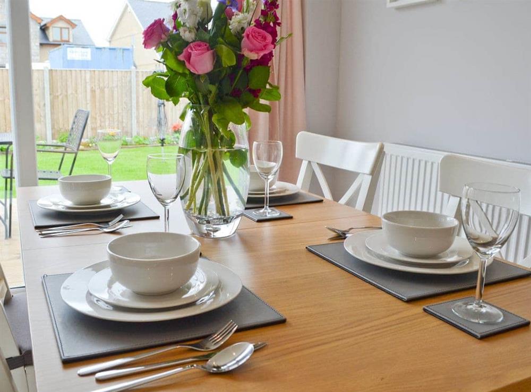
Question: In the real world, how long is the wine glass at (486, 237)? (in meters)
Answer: ~0.202 meters

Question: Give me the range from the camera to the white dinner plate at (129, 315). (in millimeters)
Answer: ~1176 millimeters

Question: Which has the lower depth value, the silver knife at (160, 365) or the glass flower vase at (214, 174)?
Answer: the silver knife

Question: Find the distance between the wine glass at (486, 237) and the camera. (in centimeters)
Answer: ~122.8 centimeters

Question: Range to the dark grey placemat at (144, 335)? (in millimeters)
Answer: ~1161 millimeters

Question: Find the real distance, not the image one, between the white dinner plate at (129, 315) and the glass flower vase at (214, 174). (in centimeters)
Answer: ~51.1 centimeters

